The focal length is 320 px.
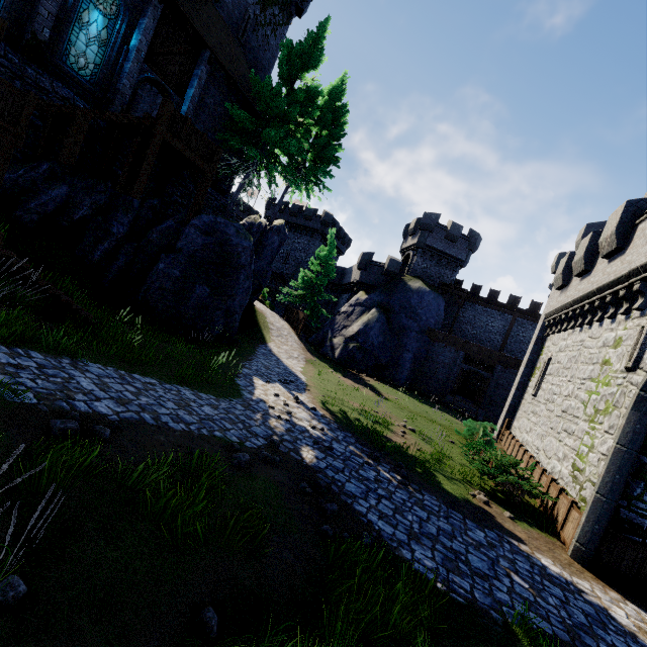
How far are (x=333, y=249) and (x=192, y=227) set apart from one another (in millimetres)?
18690

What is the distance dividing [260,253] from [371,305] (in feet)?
43.3

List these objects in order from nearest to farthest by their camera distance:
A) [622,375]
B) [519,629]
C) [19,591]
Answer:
[19,591] → [519,629] → [622,375]

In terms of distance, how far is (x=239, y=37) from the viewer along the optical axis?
21.2 metres

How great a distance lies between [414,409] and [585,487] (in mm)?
10708

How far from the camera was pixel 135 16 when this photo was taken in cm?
1350

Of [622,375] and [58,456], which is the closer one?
[58,456]

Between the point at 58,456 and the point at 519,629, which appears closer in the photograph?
the point at 58,456

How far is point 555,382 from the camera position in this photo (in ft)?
49.4

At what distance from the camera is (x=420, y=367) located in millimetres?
29547

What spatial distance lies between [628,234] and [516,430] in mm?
11331

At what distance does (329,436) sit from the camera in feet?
33.4

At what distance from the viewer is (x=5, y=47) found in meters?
10.4

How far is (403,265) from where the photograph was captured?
3806 cm

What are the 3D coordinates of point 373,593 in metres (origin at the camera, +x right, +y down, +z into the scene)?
(0.68, 3.68, 4.41)

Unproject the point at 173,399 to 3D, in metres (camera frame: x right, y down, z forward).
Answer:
(-3.48, 1.77, 7.50)

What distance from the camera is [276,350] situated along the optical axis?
2164 cm

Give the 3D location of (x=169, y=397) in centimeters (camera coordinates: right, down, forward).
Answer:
(-358, 172, 751)

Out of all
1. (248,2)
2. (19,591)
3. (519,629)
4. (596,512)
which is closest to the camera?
(19,591)

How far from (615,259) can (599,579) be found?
10.7 metres

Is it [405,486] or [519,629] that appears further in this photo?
[405,486]

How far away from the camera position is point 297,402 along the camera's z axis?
484 inches

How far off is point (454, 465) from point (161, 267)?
14.8m
